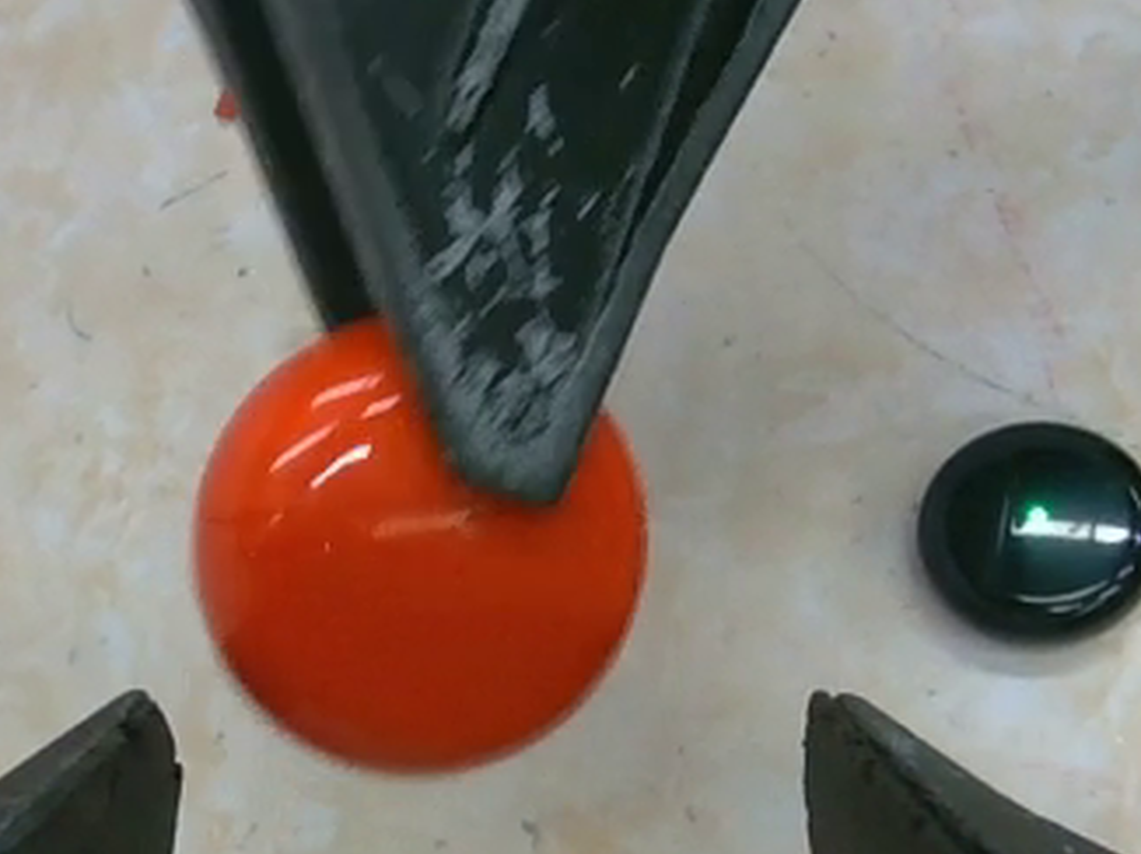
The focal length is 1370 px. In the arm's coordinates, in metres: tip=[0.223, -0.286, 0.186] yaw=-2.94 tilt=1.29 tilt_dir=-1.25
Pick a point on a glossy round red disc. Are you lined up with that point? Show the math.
Glossy round red disc: at (407, 617)
Going straight down, the gripper lands at: (492, 734)
Offset right in the image ≈ -0.001 m
Offset up in the image ≈ 0.006 m
Image right, in the arm's axes = (cos(yaw), sin(yaw)) = (cos(-2.94), sin(-2.94)) = (-0.980, -0.200)
Image up, in the arm's axes = (-sin(yaw), cos(yaw)) = (0.200, -0.980)
Move = offset right × image right + offset up × image up = -0.001 × (-0.980, -0.200) + 0.006 × (0.200, -0.980) = (0.002, -0.006) m
Target = tip + move = (0.223, -0.286) + (0.002, -0.006) = (0.225, -0.292) m
Distance to move = √(0.002² + (-0.006)²) = 0.006 m
Lined up (within 0.02 m)? 0.006 < 0.02, so yes
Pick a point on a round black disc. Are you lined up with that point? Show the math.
Round black disc: at (1037, 523)
Going straight down, the gripper lands at: (492, 734)
Offset right in the image ≈ 0.059 m
Offset up in the image ≈ 0.075 m
Image right, in the arm's axes = (cos(yaw), sin(yaw)) = (cos(-2.94), sin(-2.94)) = (-0.980, -0.200)
Image up, in the arm's axes = (-sin(yaw), cos(yaw)) = (0.200, -0.980)
Move = offset right × image right + offset up × image up = 0.059 × (-0.980, -0.200) + 0.075 × (0.200, -0.980) = (-0.043, -0.085) m
Target = tip + move = (0.223, -0.286) + (-0.043, -0.085) = (0.180, -0.371) m
Distance to move = √((-0.043)² + (-0.085)²) = 0.095 m
Lined up (within 0.02 m)? 0.095 ≥ 0.02, so no
